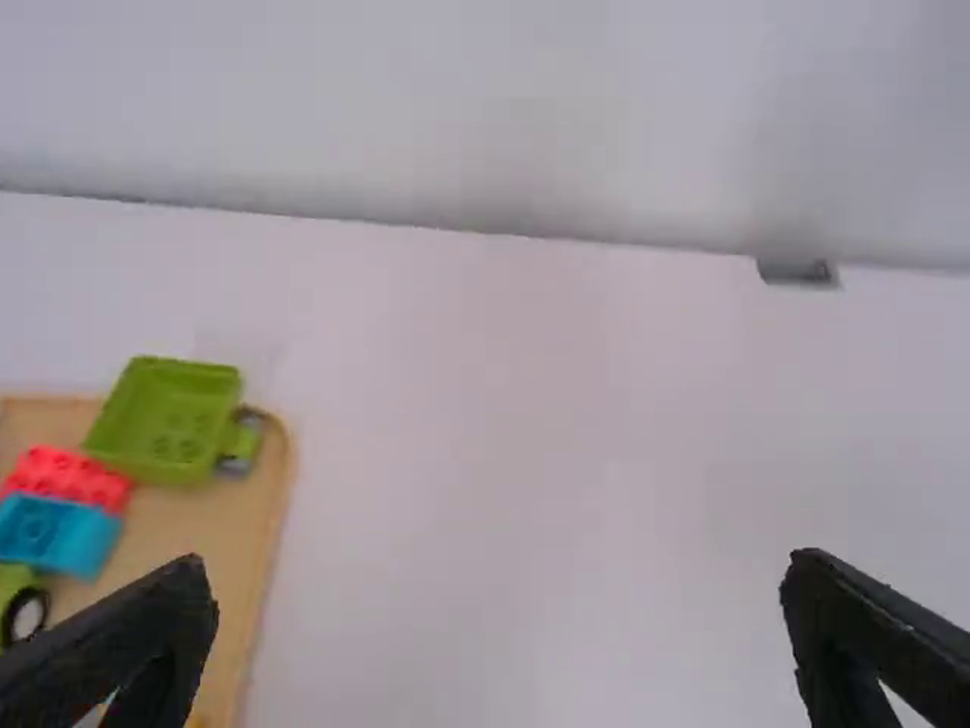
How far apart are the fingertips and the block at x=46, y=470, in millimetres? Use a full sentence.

The Euclidean distance from the gripper fingertips to the block at x=46, y=470 is 337 mm.

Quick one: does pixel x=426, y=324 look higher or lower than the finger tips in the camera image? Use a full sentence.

In the camera image, pixel x=426, y=324 appears higher than the finger tips.

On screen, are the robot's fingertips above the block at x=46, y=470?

No.

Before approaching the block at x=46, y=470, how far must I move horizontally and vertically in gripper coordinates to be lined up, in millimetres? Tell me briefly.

It's 248 mm to the left and 119 mm down.

